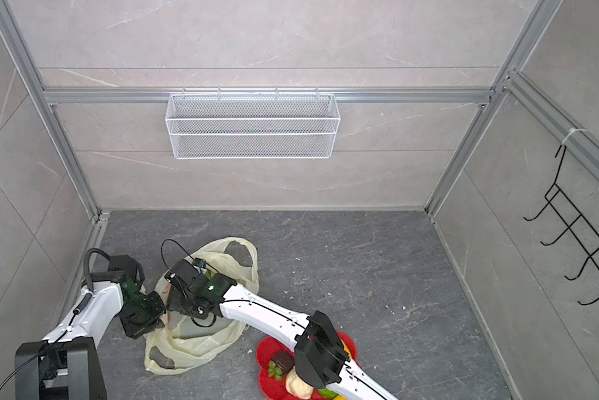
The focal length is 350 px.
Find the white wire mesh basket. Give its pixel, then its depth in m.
(195, 131), 0.952 m
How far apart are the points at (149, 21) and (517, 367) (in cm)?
123.5
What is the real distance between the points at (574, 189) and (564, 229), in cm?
8.5
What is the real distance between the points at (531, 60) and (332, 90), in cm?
46.8
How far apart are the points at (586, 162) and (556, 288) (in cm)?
28.4
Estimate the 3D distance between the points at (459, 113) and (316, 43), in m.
0.47
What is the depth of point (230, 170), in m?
1.14
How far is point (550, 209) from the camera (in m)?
0.80
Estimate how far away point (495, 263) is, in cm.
98.7
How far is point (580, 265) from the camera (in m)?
0.72
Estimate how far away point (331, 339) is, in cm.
66.8
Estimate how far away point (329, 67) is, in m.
0.89
